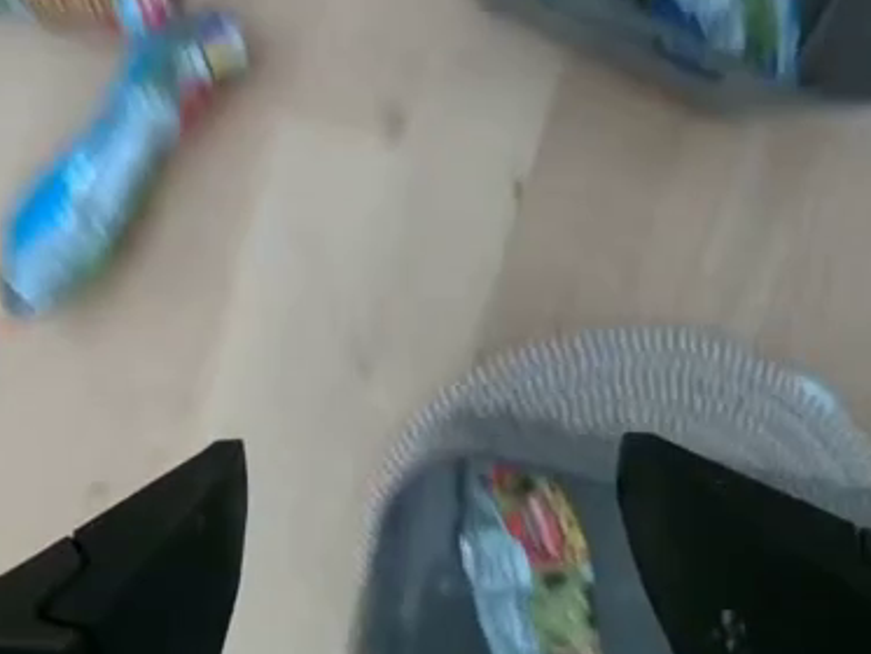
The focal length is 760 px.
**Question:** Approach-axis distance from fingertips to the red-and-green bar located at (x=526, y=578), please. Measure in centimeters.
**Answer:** 11.8 cm

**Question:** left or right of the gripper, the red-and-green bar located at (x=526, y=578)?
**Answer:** right

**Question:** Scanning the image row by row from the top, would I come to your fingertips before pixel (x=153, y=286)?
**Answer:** no

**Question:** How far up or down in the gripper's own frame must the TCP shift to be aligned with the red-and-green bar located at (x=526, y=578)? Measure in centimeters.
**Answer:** down 11.4 cm

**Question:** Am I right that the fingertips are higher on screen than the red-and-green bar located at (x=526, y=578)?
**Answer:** yes

